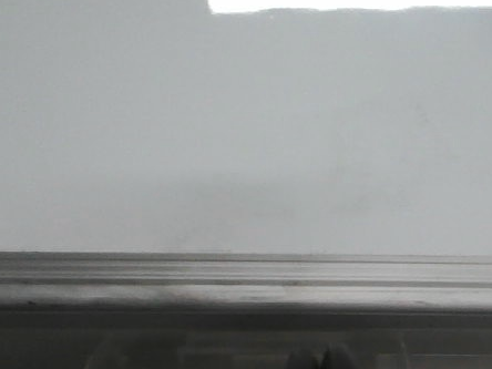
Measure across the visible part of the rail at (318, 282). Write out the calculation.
Physical size ~ 1.8 cm
Endpoints: (318, 307), (319, 256)
Size in pixels = sqrt((319 - 318)**2 + (307 - 256)**2) = 51 px
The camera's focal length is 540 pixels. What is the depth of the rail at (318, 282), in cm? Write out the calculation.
Distance from the camera = focal length * physical size / size in pixels = 540 * 1.8 / 51 = 19.1 cm
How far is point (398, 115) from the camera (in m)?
0.198
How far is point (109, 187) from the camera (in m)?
0.197
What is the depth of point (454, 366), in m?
0.292
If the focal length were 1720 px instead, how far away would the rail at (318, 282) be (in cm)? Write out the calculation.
Distance from the camera = focal length * physical size / size in pixels = 1720 * 1.8 / 51 = 60.7 cm
